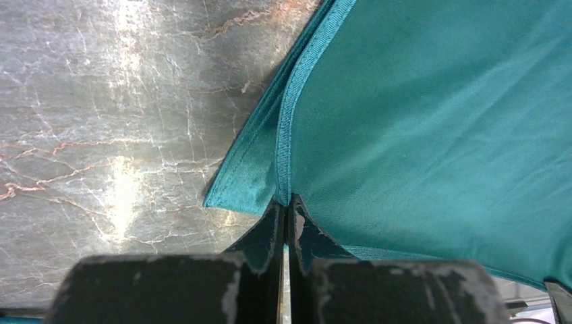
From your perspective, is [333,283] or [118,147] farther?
[118,147]

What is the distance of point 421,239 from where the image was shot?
10.36 inches

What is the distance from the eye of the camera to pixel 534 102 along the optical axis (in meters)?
0.191

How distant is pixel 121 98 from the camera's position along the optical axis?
12.1cm

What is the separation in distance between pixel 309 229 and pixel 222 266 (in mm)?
65

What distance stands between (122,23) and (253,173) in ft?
0.308

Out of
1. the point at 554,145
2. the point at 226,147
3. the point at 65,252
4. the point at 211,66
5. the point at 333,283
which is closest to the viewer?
the point at 333,283

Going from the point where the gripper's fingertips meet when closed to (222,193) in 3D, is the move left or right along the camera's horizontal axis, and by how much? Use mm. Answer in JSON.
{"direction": "left", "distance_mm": 38}

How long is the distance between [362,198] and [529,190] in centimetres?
17.4

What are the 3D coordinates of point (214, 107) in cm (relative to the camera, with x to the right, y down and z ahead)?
(-3.5, -2.6, 13.5)

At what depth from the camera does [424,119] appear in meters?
0.176

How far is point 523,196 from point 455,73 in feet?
0.606

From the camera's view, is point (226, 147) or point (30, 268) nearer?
point (226, 147)

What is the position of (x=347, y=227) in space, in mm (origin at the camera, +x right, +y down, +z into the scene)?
(44, 49, 222)

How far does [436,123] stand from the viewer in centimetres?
18.1

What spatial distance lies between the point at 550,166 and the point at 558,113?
0.066 meters

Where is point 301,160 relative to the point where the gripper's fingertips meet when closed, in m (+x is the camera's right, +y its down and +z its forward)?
(0.008, -0.020, 0.021)

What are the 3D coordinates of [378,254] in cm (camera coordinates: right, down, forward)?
(7.6, 7.9, 25.2)

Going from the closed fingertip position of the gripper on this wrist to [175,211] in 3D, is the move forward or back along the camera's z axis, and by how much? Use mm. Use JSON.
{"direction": "forward", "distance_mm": 24}

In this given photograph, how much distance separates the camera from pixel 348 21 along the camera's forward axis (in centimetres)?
12.3

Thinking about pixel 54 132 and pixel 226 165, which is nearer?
pixel 54 132

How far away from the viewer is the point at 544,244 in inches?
13.27

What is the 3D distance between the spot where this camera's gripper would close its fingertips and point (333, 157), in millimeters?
44

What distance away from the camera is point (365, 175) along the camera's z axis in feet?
0.641

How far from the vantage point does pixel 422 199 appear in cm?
23.0

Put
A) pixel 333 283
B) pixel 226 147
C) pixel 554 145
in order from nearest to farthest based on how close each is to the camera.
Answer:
1. pixel 333 283
2. pixel 226 147
3. pixel 554 145

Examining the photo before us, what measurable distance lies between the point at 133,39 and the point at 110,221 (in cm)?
10.9
